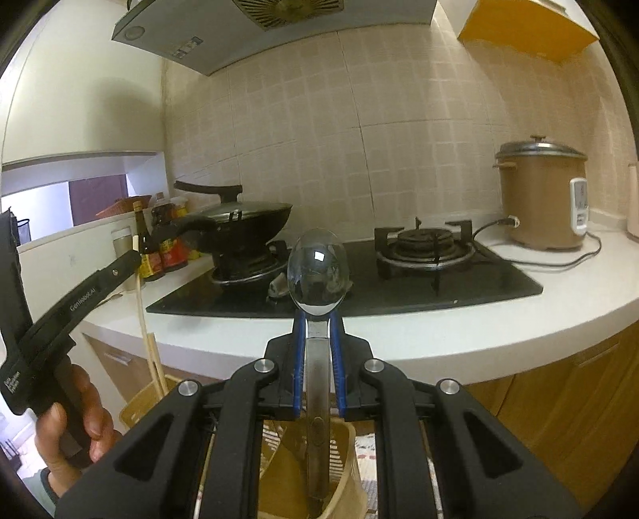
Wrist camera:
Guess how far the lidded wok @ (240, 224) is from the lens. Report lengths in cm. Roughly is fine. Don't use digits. forty-six centimetres
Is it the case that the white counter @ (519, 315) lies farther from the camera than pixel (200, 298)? no
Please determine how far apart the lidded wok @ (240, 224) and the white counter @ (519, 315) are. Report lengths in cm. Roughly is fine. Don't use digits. forty-nine centimetres
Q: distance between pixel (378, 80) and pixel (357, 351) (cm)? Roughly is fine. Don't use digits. eighty-four centimetres
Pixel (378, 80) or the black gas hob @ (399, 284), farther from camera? pixel (378, 80)
